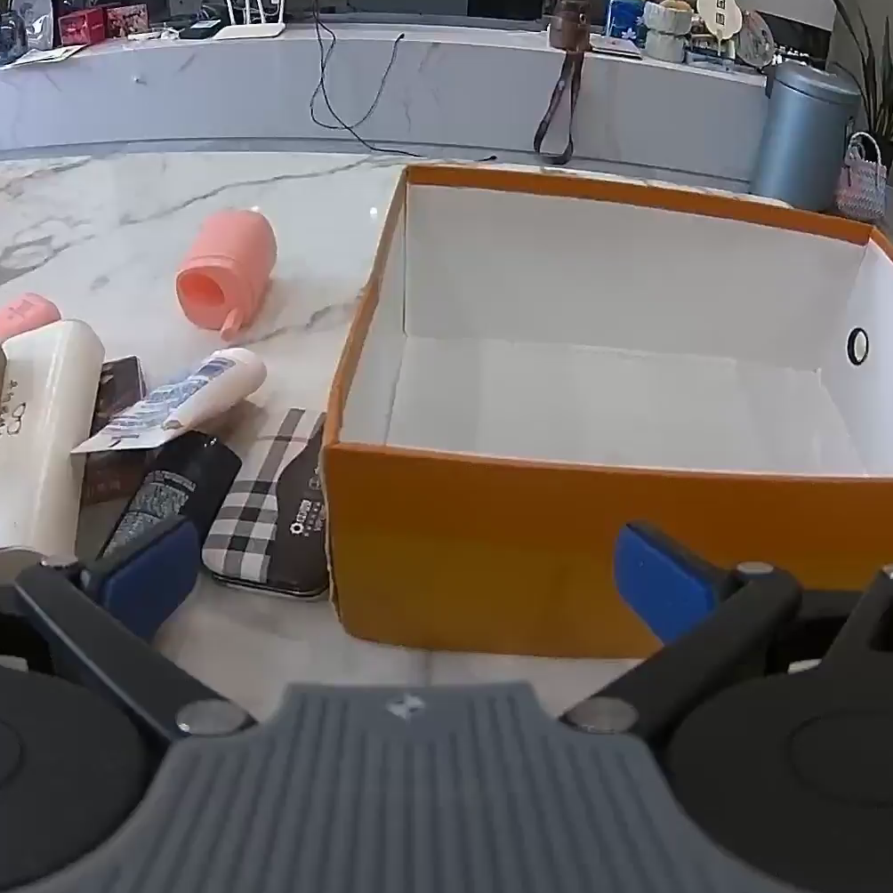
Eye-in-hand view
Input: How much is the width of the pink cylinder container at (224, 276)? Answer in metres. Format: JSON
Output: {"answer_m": 0.056}
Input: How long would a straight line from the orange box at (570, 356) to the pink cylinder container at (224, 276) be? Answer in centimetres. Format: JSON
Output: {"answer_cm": 22.1}
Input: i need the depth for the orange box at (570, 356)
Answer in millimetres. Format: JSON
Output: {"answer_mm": 410}
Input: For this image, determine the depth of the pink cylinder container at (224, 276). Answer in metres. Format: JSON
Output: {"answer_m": 0.401}
